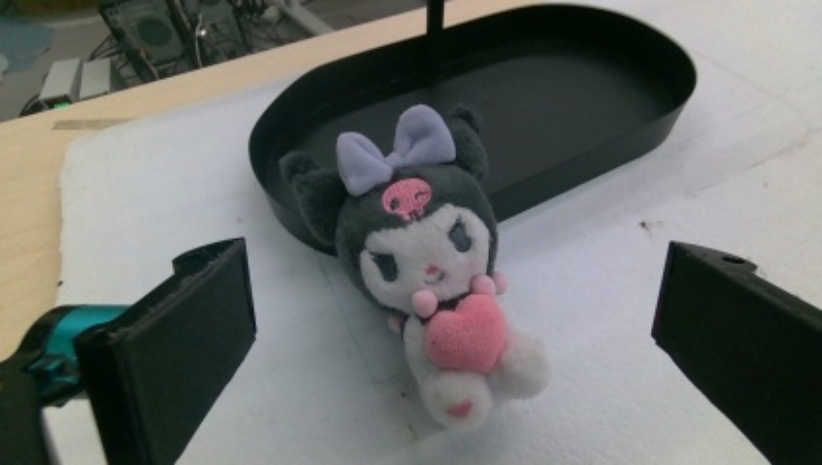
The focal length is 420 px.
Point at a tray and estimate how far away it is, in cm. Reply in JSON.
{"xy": [574, 78], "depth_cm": 31.8}
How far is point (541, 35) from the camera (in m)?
0.346
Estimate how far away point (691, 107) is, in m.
0.296
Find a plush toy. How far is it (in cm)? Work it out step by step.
Location: (398, 208)
Endpoints: (382, 154), (482, 421)
Size in pixels = √((482 − 382)² + (421 − 154)²) = 285 px
True size ≈ 10.5 cm
Depth = focal length × true size / size in pixels = 420 × 10.5 / 285 = 15.5 cm
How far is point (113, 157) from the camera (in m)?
0.287
